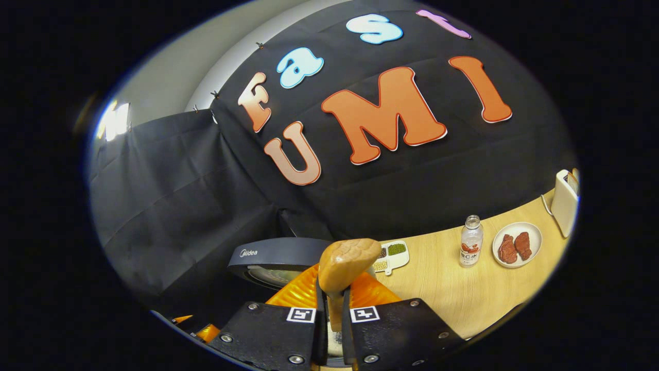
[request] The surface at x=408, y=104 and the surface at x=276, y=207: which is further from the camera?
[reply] surface at x=276, y=207
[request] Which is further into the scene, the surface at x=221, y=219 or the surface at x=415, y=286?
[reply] surface at x=221, y=219
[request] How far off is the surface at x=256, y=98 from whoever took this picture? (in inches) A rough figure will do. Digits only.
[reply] 23
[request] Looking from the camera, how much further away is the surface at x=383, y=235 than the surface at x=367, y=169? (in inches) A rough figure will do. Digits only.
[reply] 4
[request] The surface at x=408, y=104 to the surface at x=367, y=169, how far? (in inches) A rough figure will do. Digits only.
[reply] 11
